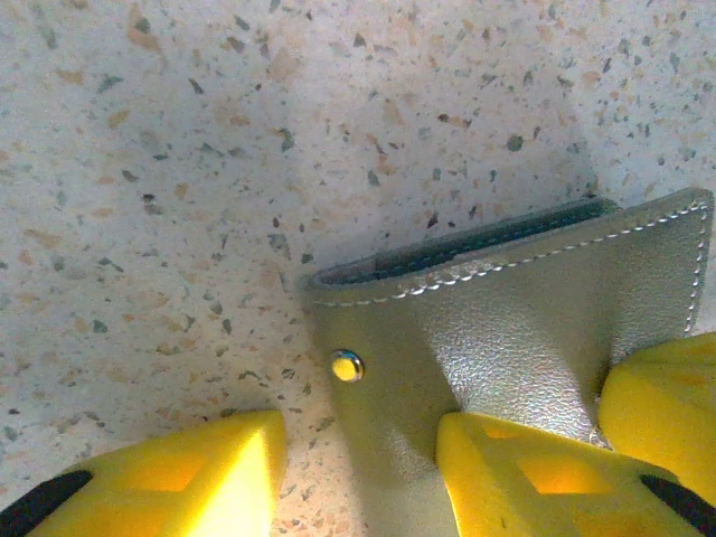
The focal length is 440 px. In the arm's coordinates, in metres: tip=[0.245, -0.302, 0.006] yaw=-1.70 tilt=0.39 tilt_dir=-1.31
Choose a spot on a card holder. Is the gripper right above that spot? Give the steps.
Card holder: at (526, 324)
Spot straight below the gripper: (363, 427)
Error right in the image ≈ 0.028 m
Error up in the image ≈ 0.026 m
Image right, in the arm's axes = (cos(yaw), sin(yaw)) = (cos(-1.70), sin(-1.70)) = (-0.129, -0.992)
Image up, in the arm's axes = (-sin(yaw), cos(yaw)) = (0.992, -0.129)
Move = error right × image right + error up × image up = 0.028 × (-0.129, -0.992) + 0.026 × (0.992, -0.129) = (0.022, -0.031) m
Target = tip + move = (0.245, -0.302) + (0.022, -0.031) = (0.267, -0.333) m
Length of the move = √(0.022² + (-0.031)²) = 0.038 m
Lined up (within 0.02 m)? 0.038 ≥ 0.02, so no
